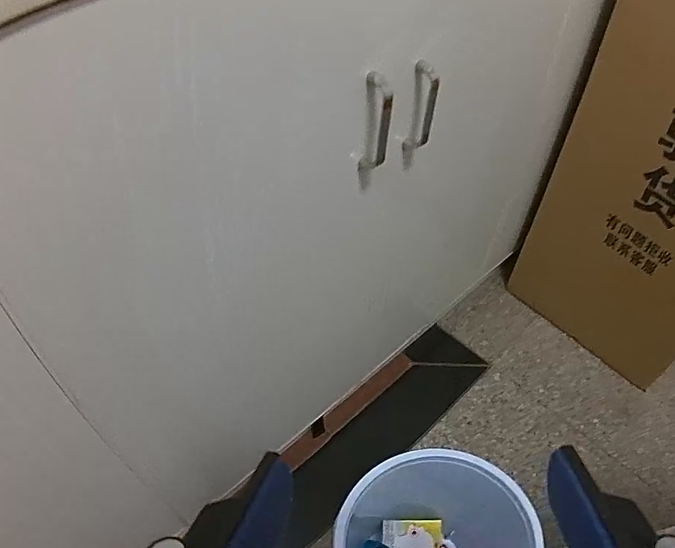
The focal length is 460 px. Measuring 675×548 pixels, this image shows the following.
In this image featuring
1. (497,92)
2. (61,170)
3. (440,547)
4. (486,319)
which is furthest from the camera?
(486,319)

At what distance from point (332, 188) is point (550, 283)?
70.2cm

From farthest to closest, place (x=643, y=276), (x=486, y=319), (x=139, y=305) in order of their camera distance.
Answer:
1. (x=486, y=319)
2. (x=643, y=276)
3. (x=139, y=305)

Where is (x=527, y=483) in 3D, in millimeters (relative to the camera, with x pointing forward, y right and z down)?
(723, 338, 376)

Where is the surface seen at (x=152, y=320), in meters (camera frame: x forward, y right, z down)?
(0.363, -0.156, 0.034)

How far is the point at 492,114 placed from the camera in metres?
0.576

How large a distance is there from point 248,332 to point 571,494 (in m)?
0.419

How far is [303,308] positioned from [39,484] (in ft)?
1.141

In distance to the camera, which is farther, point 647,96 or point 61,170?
point 647,96

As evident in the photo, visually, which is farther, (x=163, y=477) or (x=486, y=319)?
(x=486, y=319)

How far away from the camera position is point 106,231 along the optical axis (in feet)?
0.942

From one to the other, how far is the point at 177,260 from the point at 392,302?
0.413 meters

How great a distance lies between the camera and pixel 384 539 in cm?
61.1

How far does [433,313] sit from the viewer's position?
34.32 inches

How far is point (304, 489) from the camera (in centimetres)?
72.7

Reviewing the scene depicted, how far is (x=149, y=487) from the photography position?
47.8 cm

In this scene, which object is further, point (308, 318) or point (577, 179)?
point (577, 179)

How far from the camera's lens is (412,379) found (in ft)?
2.906

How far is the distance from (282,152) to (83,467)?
34.5 cm

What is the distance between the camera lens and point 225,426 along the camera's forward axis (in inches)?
21.40

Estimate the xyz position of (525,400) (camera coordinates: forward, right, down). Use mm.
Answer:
(852, 378, 252)

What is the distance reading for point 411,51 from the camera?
1.308ft

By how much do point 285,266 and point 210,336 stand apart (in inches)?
3.97
